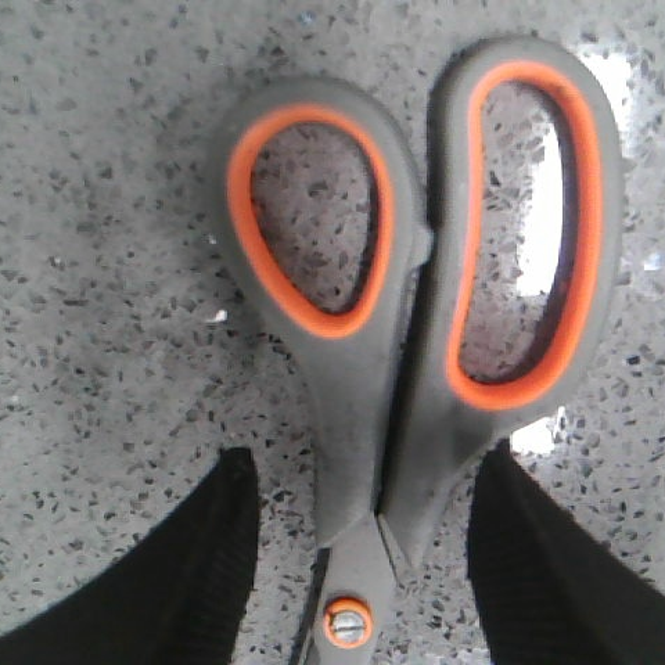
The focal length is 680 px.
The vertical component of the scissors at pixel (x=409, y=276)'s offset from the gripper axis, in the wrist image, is 0.031 metres up.
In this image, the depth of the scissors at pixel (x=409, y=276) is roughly 0.132 metres.
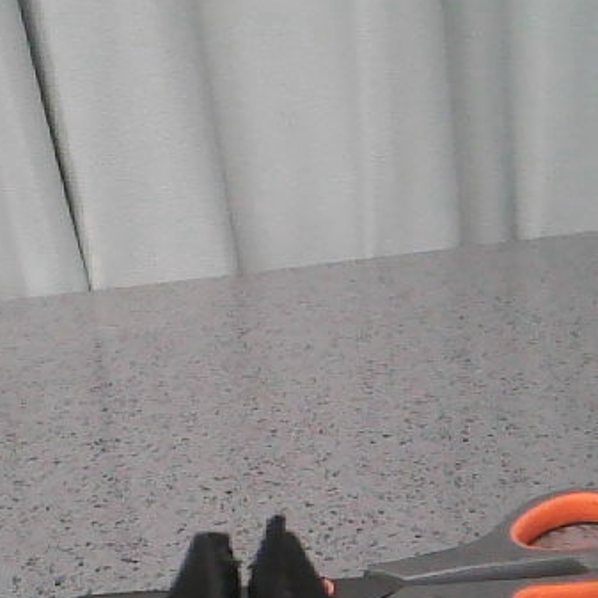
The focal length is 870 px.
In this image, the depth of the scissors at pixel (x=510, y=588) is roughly 0.248 metres.
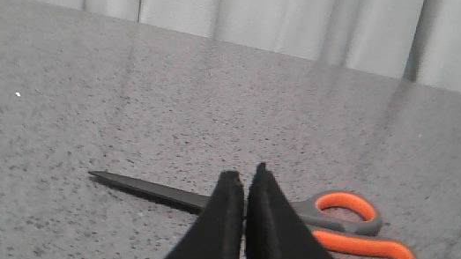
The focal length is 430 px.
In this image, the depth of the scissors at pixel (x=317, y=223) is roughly 0.265 metres.
